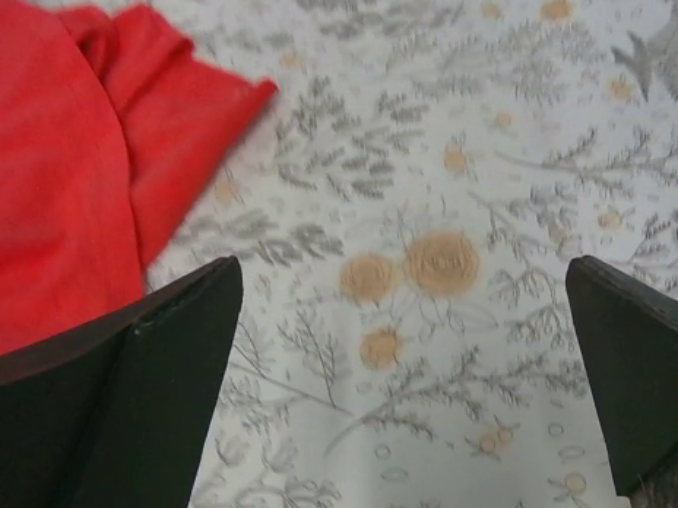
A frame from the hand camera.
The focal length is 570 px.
Determine if the red cloth at (x=85, y=130) is positioned left of the end effector. Return JSON.
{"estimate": true}
With 0.1 m more along my pointing direction, would I still be short of the red cloth at (x=85, y=130)? Return JSON.
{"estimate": true}
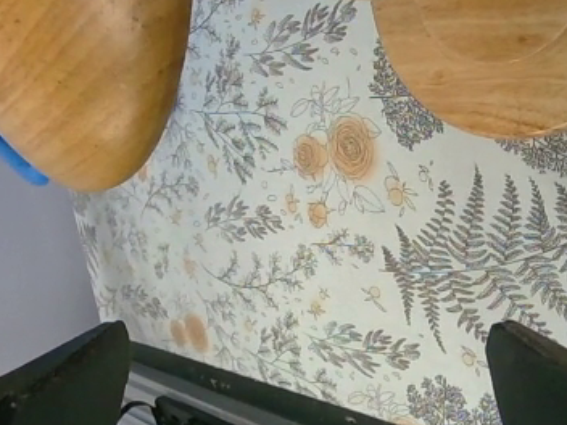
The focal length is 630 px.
With 0.26 m more along my pointing direction, would I still be short of the fabric at (x=318, y=240)? Return JSON.
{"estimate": false}
